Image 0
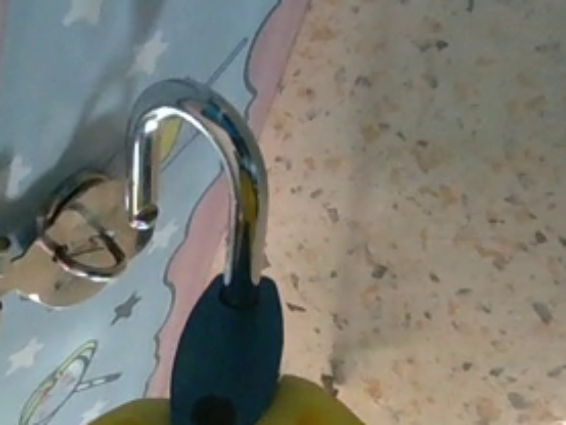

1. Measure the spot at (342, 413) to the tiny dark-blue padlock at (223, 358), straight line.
Estimated: 1.4 cm.
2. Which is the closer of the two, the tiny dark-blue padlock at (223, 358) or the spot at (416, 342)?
The tiny dark-blue padlock at (223, 358) is closer.
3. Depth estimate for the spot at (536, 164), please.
Depth: 11.1 cm.
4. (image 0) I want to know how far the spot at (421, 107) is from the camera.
Estimated at 11.8 cm.
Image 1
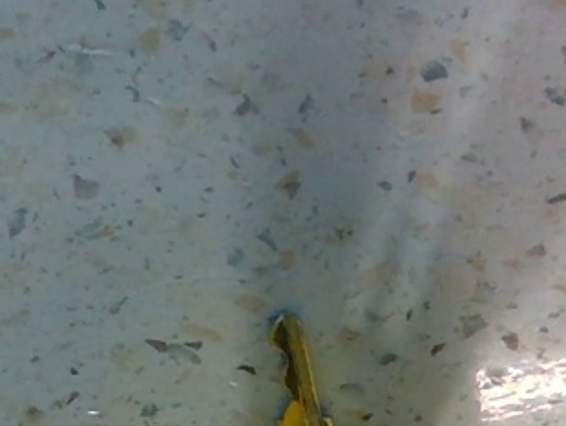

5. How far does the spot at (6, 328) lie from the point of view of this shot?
Looks like 8.7 cm.
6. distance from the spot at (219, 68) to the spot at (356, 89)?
~1.6 cm
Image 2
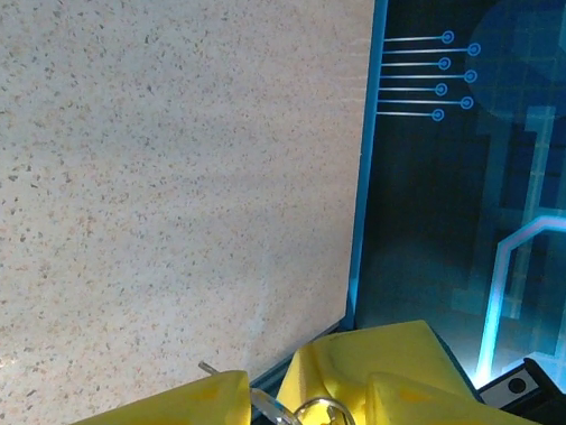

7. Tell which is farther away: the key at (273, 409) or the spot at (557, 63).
The spot at (557, 63) is further.
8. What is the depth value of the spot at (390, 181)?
Depth: 69.4 cm.
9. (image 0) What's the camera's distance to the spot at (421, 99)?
About 11.7 cm from the camera.
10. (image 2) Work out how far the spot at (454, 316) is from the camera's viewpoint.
I'd say 65.2 cm.
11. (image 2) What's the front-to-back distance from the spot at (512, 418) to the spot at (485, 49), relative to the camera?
Close to 54.3 cm.
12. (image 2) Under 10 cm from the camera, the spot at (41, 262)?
No.
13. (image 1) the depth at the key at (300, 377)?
Somewhere near 8.8 cm.
